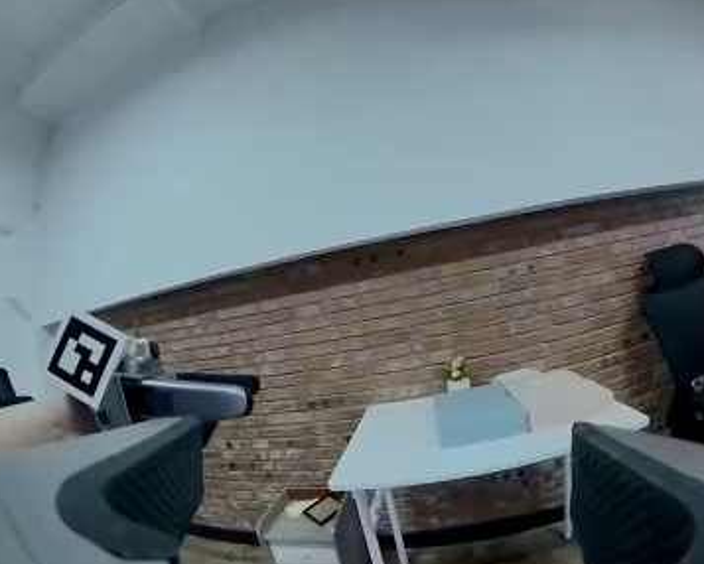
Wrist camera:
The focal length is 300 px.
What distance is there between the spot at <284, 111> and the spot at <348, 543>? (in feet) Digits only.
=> 6.1
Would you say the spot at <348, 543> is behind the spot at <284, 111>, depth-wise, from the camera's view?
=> no
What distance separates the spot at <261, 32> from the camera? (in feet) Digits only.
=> 4.5
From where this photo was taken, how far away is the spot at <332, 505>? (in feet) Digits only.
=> 3.5
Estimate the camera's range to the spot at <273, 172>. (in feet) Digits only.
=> 4.2
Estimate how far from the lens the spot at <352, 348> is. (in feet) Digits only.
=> 4.1
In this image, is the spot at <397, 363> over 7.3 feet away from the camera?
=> no
